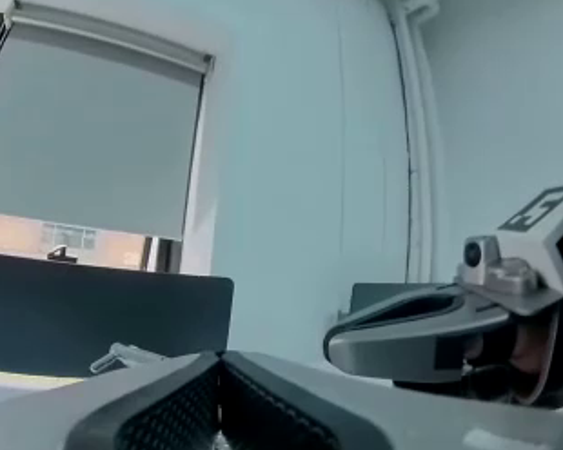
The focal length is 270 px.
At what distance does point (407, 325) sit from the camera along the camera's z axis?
0.461ft

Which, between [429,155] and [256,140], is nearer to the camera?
[256,140]

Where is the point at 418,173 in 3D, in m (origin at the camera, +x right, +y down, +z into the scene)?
(0.737, -0.270, 1.422)

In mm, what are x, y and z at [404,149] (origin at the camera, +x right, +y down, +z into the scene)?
(670, -400, 1437)

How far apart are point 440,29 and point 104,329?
244.1 cm

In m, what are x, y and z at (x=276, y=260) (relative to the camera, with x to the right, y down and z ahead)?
(-0.013, 0.110, 0.847)

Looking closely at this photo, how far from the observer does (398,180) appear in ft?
4.482

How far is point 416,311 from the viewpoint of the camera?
188 mm

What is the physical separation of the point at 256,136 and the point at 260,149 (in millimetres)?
42

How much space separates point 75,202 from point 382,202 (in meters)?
1.209

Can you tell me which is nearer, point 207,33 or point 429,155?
point 207,33

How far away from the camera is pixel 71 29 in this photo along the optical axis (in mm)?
602

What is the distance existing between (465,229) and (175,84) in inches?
62.24

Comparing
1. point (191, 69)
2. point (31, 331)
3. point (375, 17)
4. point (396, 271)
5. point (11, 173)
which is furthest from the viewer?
point (375, 17)

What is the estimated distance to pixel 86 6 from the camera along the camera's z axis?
0.588 m

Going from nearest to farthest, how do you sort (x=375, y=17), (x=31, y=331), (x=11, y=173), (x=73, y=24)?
(x=31, y=331) → (x=11, y=173) → (x=73, y=24) → (x=375, y=17)

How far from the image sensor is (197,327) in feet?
1.899

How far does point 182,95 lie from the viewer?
0.866m

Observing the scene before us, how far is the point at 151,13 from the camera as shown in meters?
0.690

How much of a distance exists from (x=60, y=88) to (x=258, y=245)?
0.789 metres

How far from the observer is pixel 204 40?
0.839 m

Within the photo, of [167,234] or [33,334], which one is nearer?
[33,334]

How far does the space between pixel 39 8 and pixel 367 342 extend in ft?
3.848
